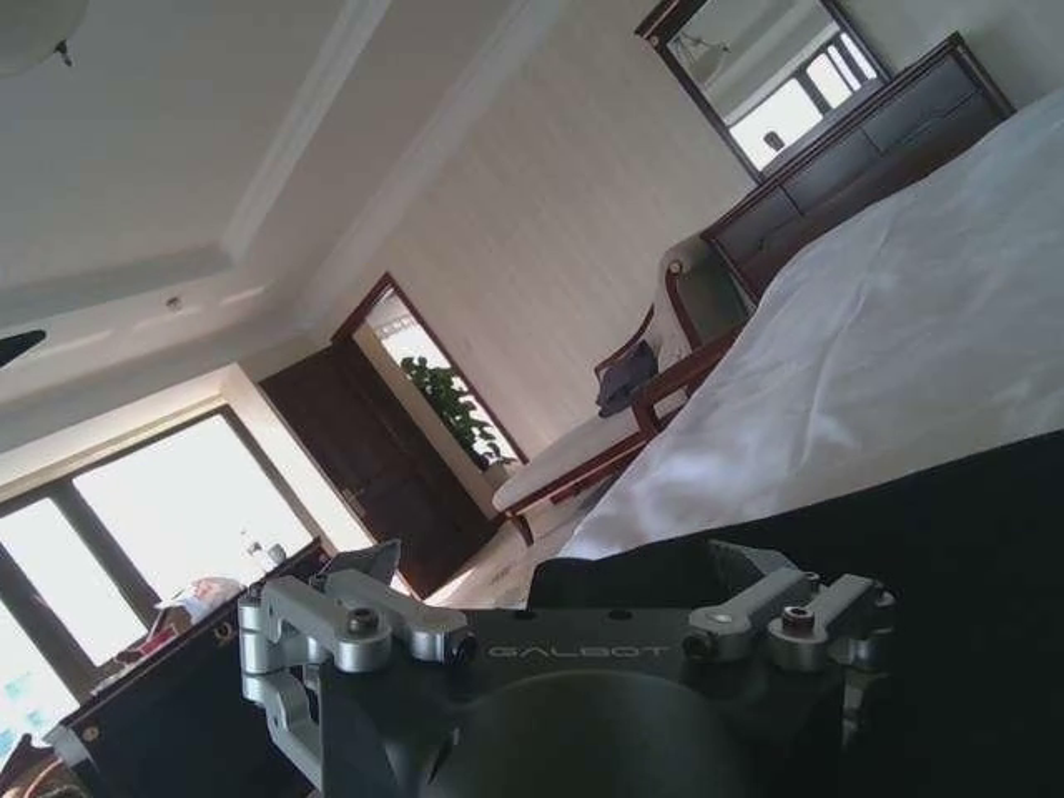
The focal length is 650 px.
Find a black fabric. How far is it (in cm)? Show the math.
Position in the image: (637, 366)
Edges: (600, 406), (653, 353)
Apparent size = sqrt((653 - 600)^2 + (406 - 353)^2) = 75 px
Real size ≈ 40.2 cm
Depth = focal length * real size / apparent size = 650 * 40.2 / 75 = 348.4 cm
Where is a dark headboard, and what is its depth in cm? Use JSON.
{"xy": [943, 103], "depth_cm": 239.1}
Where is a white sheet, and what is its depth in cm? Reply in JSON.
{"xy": [900, 353], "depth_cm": 41.7}
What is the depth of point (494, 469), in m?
5.058
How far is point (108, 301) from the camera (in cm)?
326.2
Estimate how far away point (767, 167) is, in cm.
315.2
